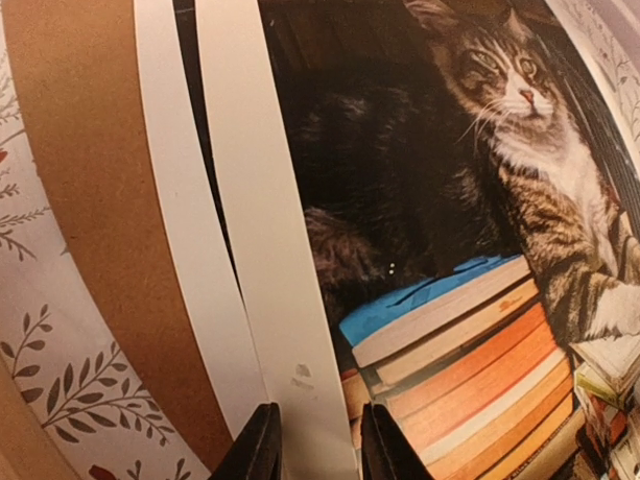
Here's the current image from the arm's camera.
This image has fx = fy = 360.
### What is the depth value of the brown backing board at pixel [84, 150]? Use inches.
It's 3.8 inches away.

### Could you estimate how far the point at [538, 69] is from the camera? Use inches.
Roughly 6.5 inches from the viewpoint.

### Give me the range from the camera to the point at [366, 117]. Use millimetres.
The point at [366, 117] sits about 124 millimetres away.

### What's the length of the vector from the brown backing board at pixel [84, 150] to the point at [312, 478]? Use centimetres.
12.8 centimetres

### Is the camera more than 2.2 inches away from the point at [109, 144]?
Yes.

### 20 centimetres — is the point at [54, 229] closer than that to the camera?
Yes.

